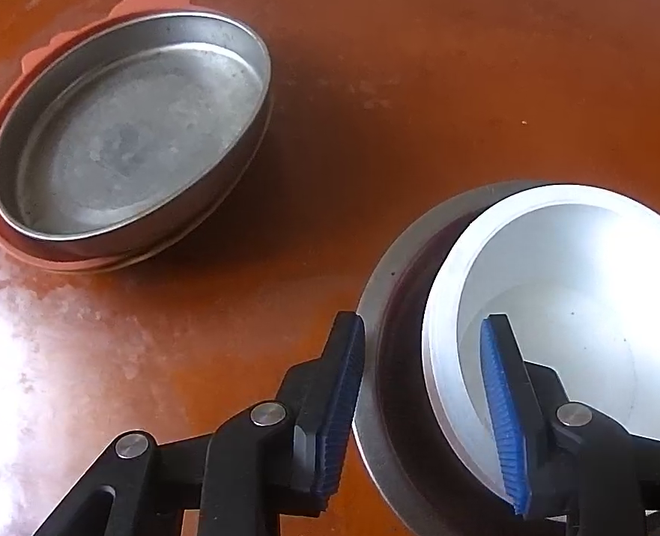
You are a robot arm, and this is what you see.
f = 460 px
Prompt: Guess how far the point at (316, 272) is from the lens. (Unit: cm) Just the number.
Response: 19.4

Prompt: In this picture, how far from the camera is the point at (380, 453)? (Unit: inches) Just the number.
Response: 4.8

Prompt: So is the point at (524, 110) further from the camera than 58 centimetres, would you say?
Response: No.

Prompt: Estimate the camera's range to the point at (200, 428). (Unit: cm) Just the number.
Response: 16.6

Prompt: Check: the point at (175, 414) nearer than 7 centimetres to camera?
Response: No.

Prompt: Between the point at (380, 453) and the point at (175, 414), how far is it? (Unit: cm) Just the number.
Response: 8.8

